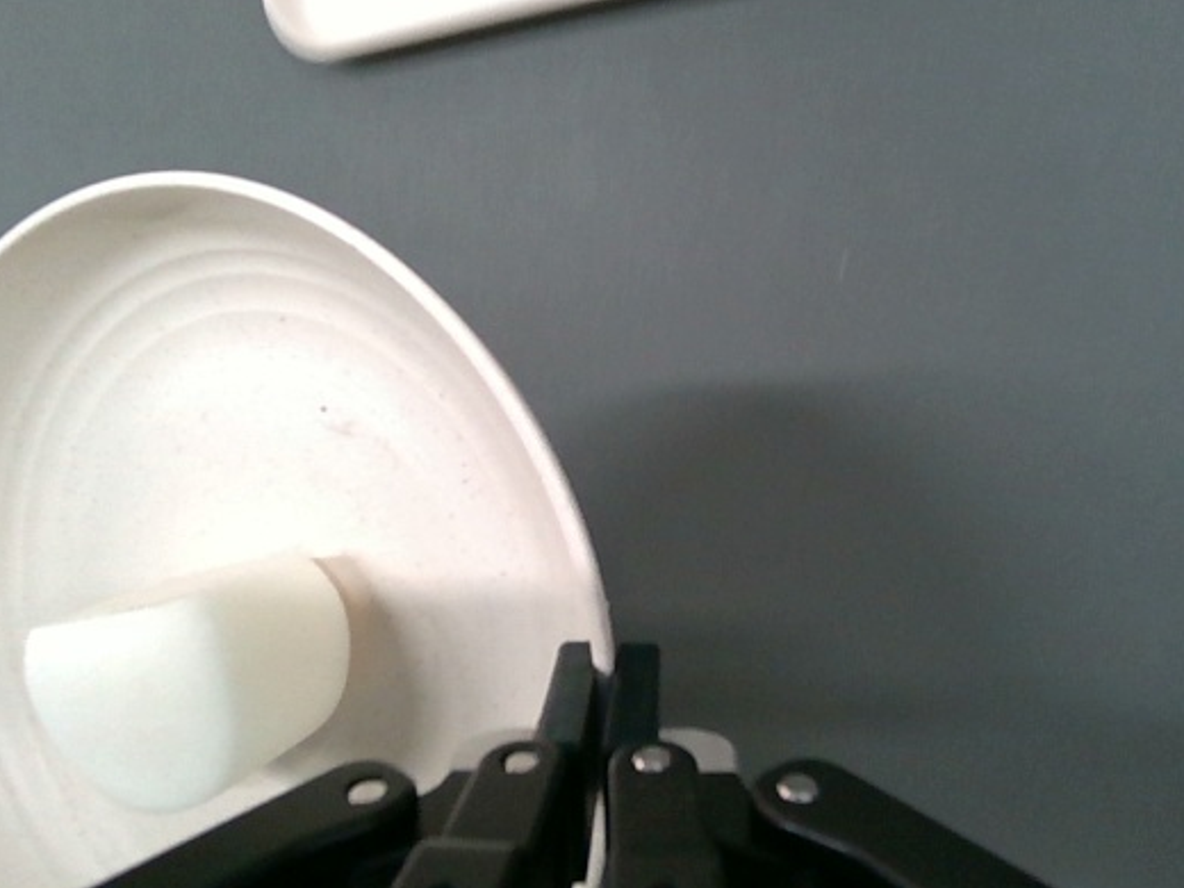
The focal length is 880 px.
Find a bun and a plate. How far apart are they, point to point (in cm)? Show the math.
Bun: at (187, 679), depth ≈ 15.7 cm
Plate: at (210, 417), depth ≈ 20.0 cm
Difference in the image plane ≈ 4.9 cm
Depth difference = 20.0 - 15.7 = 4.3 cm
Distance = √(difference in the image plane² + depth difference²) = √(4.9² + 4.3²) = 6.5 cm
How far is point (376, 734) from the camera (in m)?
0.20
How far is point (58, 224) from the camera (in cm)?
17.8
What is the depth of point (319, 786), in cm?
11.2
